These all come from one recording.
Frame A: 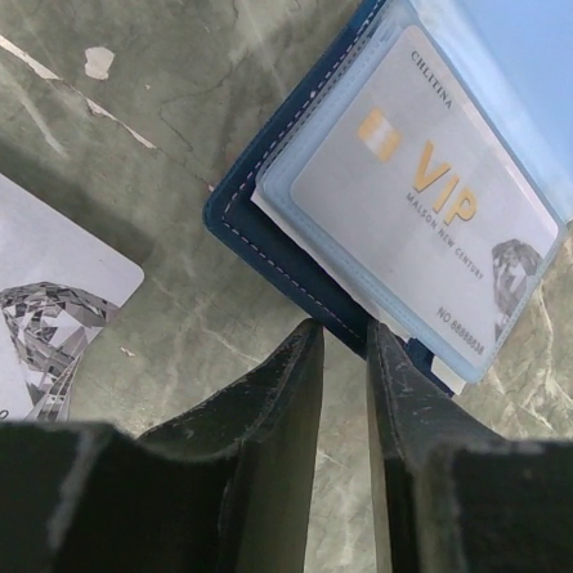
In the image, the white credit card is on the right.
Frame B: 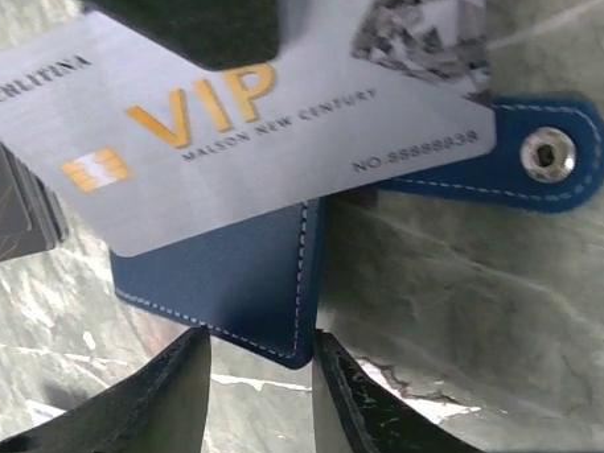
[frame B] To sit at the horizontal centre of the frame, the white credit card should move right.
